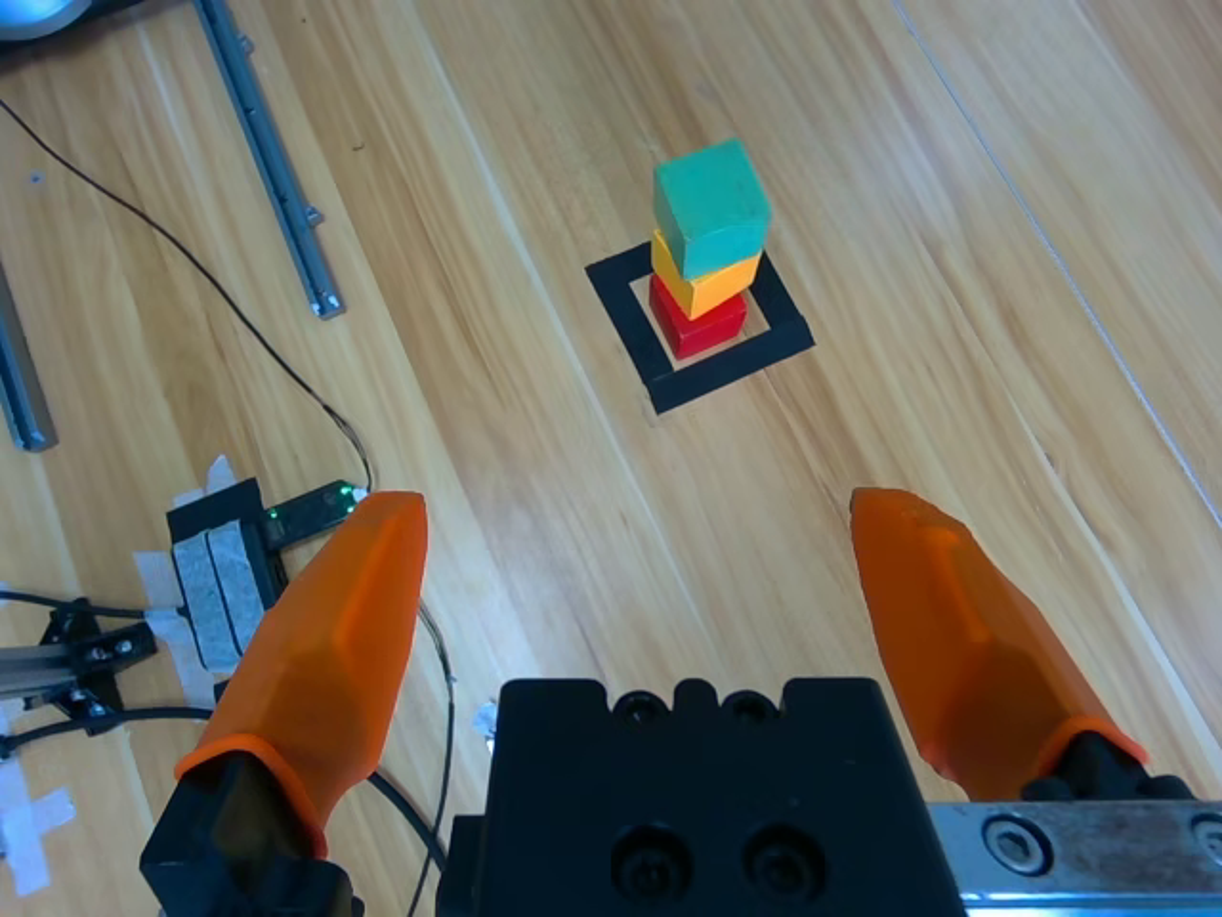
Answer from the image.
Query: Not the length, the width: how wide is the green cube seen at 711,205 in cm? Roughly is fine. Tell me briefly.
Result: The estimated width of the green cube seen at 711,205 is 5 cm.
